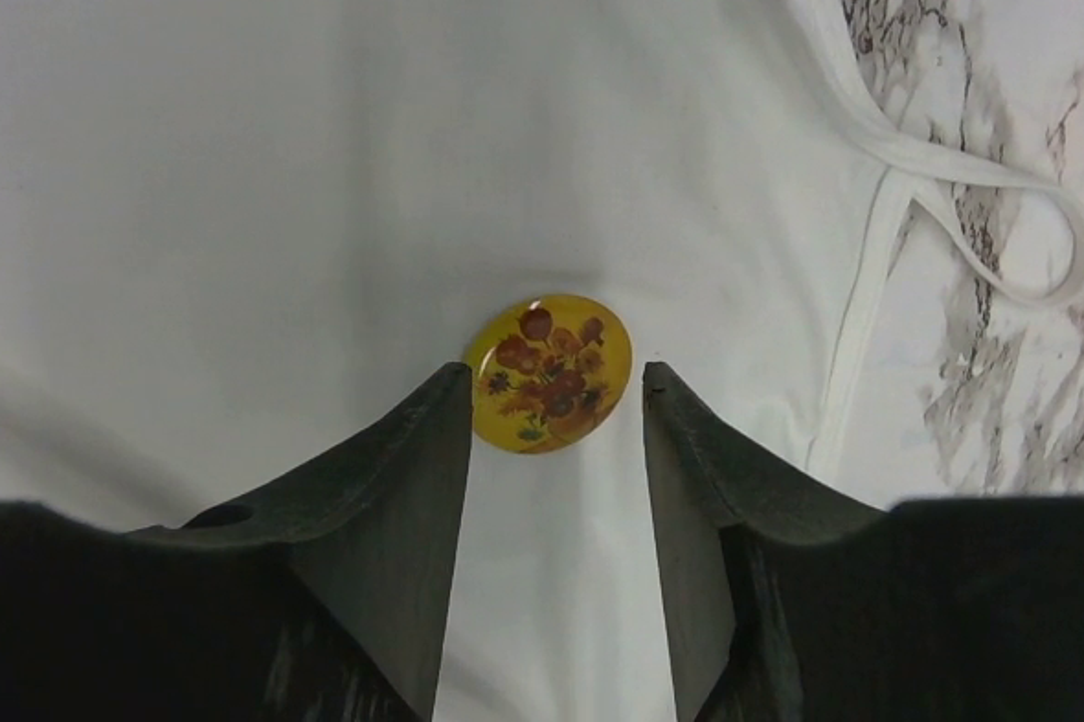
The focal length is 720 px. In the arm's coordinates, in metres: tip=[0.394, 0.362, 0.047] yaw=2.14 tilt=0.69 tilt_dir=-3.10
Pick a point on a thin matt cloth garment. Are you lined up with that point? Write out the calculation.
Thin matt cloth garment: pixel (335, 101)
Going straight down, the gripper lands at: (523, 346)
Offset right in the image ≈ -0.036 m
Offset up in the image ≈ 0.055 m
Image right, in the arm's axes = (cos(yaw), sin(yaw)) = (cos(2.14), sin(2.14)) = (-0.539, 0.842)
Image up, in the arm's axes = (-sin(yaw), cos(yaw)) = (-0.842, -0.539)
Move = offset right × image right + offset up × image up = -0.036 × (-0.539, 0.842) + 0.055 × (-0.842, -0.539) = (-0.027, -0.060) m
Target = tip + move = (0.394, 0.362) + (-0.027, -0.060) = (0.367, 0.302) m
Distance to move = √((-0.027)² + (-0.060)²) = 0.066 m
Lined up (within 0.02 m)? 0.066 ≥ 0.02, so no
